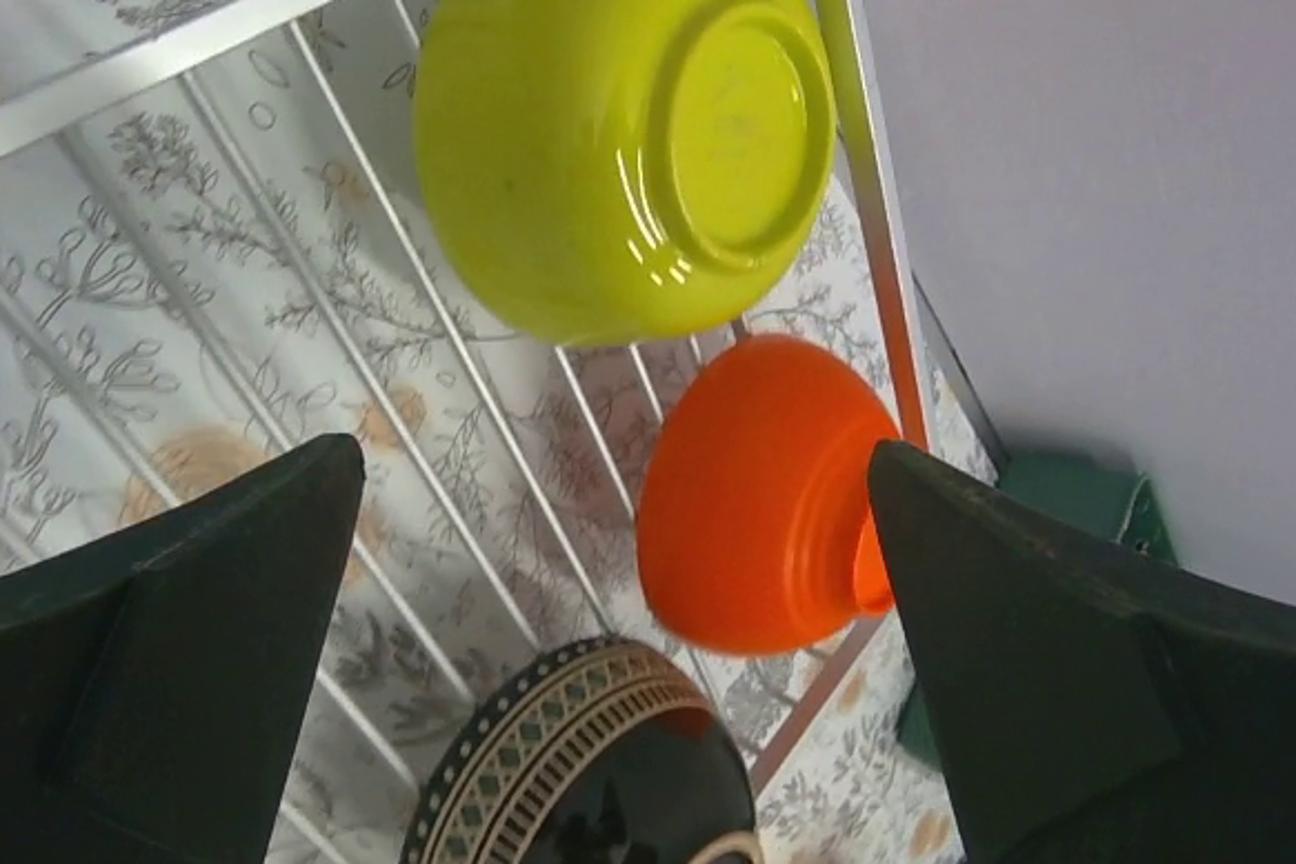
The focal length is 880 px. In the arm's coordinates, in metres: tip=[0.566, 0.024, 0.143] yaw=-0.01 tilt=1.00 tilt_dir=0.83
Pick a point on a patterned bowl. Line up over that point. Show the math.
Patterned bowl: pixel (596, 769)
Going straight down, the gripper lands at: (294, 359)
Offset right in the picture ~ 0.035 m
Offset up in the picture ~ -0.099 m
Picture right, in the arm's axes = (cos(yaw), sin(yaw)) = (cos(-0.01), sin(-0.01)) = (1.000, -0.010)
Picture up, in the arm's axes = (-sin(yaw), cos(yaw)) = (0.010, 1.000)
Move = offset right * picture right + offset up * picture up = 0.035 * (1.000, -0.010) + (-0.099) * (0.010, 1.000) = (0.034, -0.099) m
New position = tip + move = (0.566, 0.024) + (0.034, -0.099) = (0.600, -0.075) m
Length of the move = sqrt(0.034**2 + (-0.099)**2) = 0.105 m
Lined up before moving (within 0.02 m)? 0.105 >= 0.02, so no
